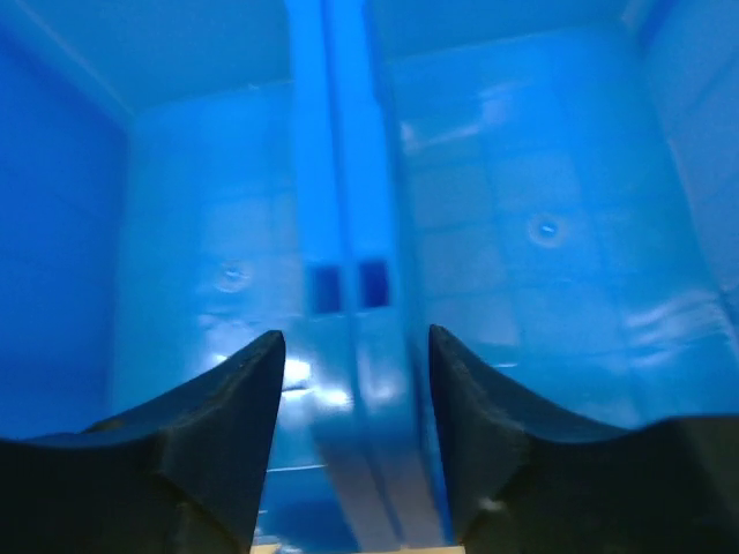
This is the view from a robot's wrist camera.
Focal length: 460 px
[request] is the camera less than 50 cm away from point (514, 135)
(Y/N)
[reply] Y
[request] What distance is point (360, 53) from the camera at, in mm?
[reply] 122 mm
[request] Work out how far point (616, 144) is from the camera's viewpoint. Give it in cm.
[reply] 21.7 cm
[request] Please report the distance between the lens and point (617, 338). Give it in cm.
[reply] 19.3 cm
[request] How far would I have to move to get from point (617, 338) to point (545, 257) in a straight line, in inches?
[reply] 1.8 in
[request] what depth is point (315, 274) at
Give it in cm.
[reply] 10.5 cm
